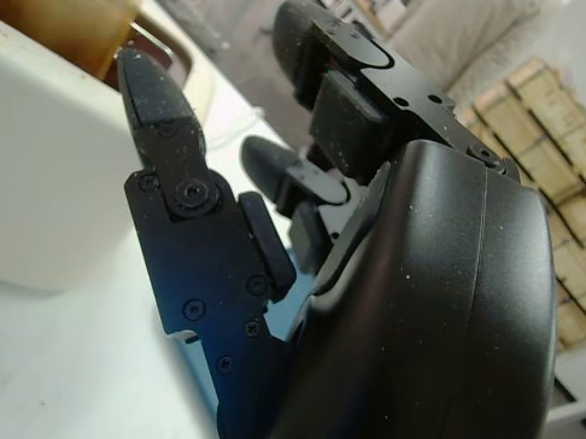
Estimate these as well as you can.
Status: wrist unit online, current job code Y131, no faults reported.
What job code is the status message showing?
Y131
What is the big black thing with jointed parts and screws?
A robotic hand
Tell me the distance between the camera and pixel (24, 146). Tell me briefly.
About 161 millimetres.
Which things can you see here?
A black robotic hand, a white surface, a cream-coloured object with something brownish at its top, and blurry tan box-like shapes.
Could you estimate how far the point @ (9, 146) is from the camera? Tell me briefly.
Maybe 160 millimetres.
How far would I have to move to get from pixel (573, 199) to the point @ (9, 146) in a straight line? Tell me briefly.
My estimate is 2943 millimetres.
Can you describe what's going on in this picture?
A black robotic hand with jointed fingers fills much of the view, held over a white surface. A cream-coloured object with something brownish at its top sits on the left. The background is blurry, with a stack of tan, box-like shapes on the right.
